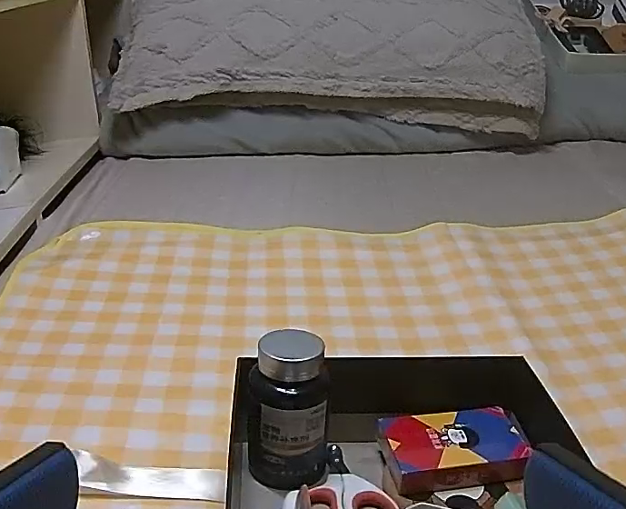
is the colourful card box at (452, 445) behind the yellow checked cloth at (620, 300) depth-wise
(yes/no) no
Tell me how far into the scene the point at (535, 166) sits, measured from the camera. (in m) Maybe 1.056 m.
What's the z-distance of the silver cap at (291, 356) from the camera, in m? Approximately 0.397 m.
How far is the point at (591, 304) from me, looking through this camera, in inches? Approximately 25.6 in.
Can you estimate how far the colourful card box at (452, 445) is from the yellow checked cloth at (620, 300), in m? Approximately 0.333 m.
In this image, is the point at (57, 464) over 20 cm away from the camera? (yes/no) no
